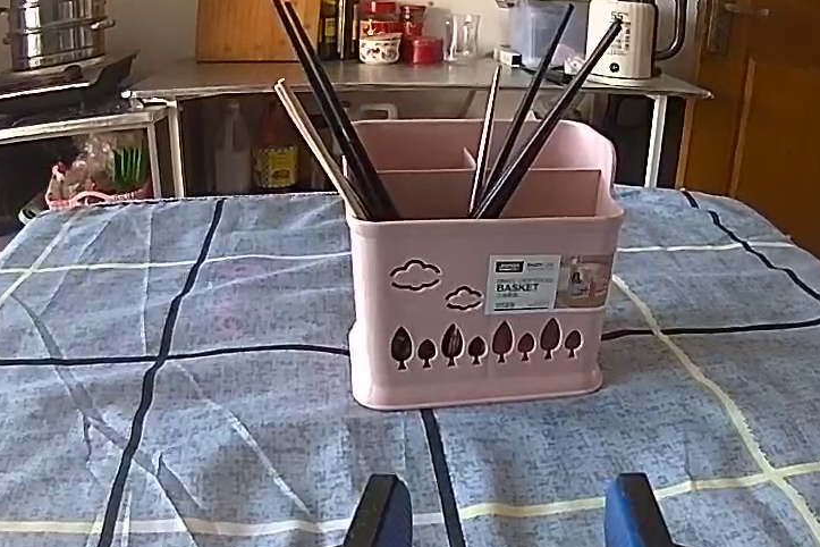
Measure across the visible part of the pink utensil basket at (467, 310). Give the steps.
Real size ≈ 14.0 cm
Opposite edges: (353, 264), (613, 264)
Size in the image = 613 − 353 = 260 px
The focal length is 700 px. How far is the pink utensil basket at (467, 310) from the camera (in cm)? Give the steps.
Depth = focal length × real size ÷ size in the image = 700 × 14.0 ÷ 260 = 37.7 cm
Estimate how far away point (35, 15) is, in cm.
112.1
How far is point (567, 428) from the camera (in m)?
0.376
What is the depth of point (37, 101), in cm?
111.5
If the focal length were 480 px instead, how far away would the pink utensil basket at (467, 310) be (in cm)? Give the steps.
Depth = focal length × real size ÷ size in the image = 480 × 14.0 ÷ 260 = 25.8 cm
